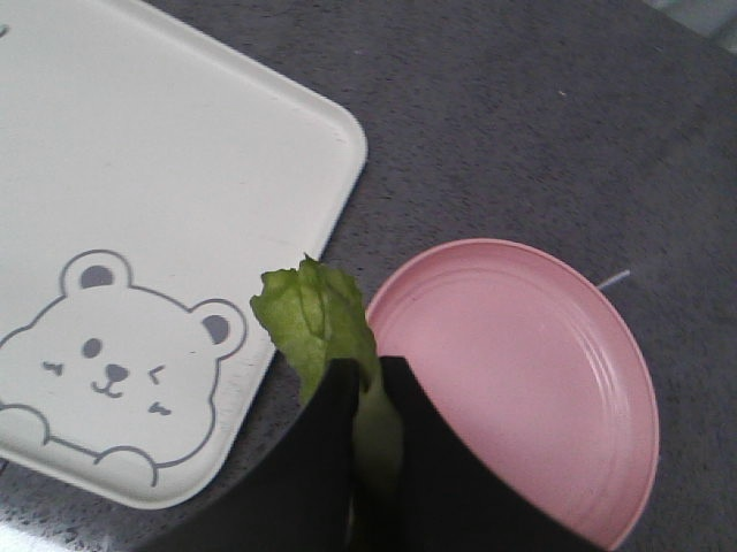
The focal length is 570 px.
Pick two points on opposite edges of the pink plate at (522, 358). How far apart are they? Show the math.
True size ≈ 19.0 cm
Opposite edges: (419, 255), (651, 487)
Apparent size = √((651 - 419)² + (487 - 255)²) = 328 px
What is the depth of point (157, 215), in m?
0.337
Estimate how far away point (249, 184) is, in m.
0.361
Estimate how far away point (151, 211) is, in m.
0.337
